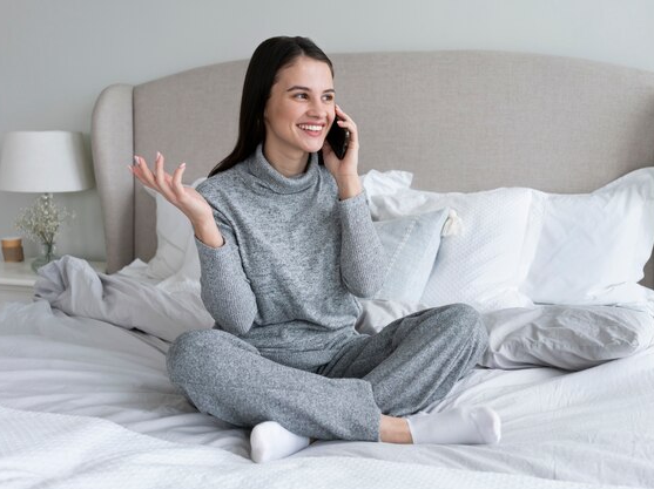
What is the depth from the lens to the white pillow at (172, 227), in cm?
258.0
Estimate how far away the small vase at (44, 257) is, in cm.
289.7
